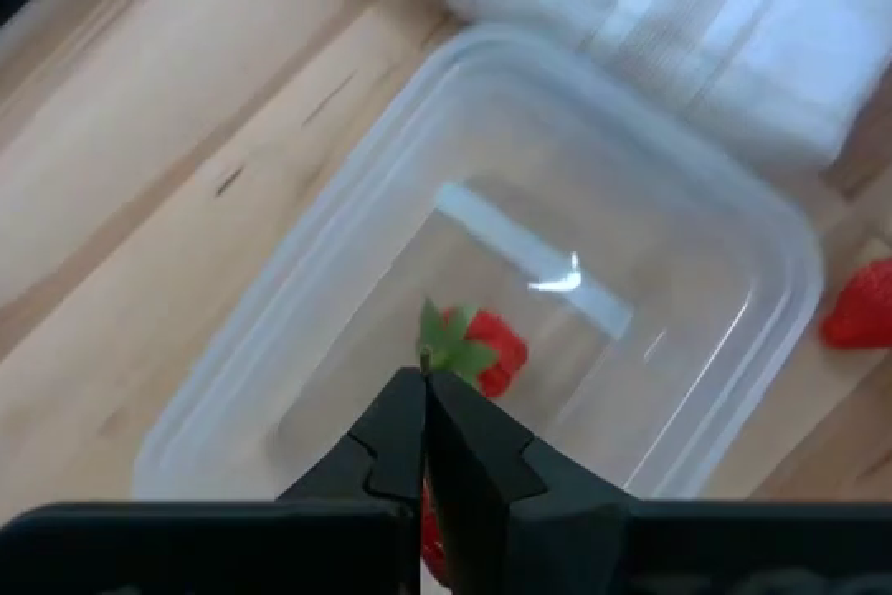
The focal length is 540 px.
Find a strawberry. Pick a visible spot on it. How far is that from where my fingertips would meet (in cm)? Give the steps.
Where the fingertips would meet: pixel (433, 395), depth ≈ 11.0 cm
Strawberry: pixel (866, 323), depth ≈ 17.3 cm
Forward = object depth - fingertip depth = 17.3 - 11.0 = 6.3 cm
Right of the fingertips ≈ 14.8 cm
Down from the fingertips ≈ -1.2 cm
Distance = √(forward² + right² + down²) = √(6.3² + 14.8² + (-1.2)²) = 16.1 cm
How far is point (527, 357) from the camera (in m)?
0.191
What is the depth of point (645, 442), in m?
0.188
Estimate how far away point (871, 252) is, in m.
0.191
